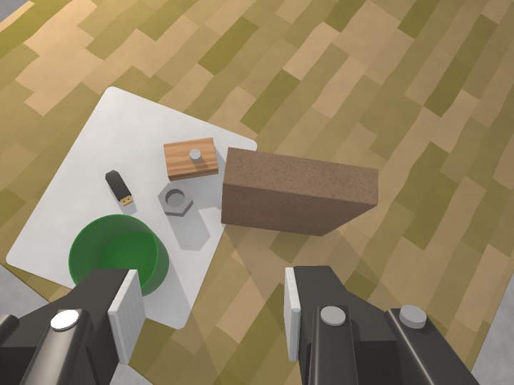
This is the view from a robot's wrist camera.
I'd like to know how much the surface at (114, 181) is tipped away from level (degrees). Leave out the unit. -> 0
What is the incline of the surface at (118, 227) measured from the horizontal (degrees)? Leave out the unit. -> 89
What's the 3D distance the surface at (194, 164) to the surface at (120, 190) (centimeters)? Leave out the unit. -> 10.1
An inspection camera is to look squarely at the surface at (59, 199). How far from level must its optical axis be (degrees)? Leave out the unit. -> 90
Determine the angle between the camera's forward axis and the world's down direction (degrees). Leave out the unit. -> 18
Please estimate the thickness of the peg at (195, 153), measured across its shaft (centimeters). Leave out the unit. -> 1.4
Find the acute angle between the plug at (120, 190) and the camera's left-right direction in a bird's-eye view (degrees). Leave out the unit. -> 56
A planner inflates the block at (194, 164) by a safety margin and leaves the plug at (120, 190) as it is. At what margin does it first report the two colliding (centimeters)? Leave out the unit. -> 5.2
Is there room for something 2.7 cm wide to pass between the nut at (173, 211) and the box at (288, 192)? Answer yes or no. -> yes
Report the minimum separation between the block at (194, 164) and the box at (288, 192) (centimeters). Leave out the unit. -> 3.7
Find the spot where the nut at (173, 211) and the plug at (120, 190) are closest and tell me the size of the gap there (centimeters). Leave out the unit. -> 3.3
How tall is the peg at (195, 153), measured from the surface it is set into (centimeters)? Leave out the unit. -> 0.9
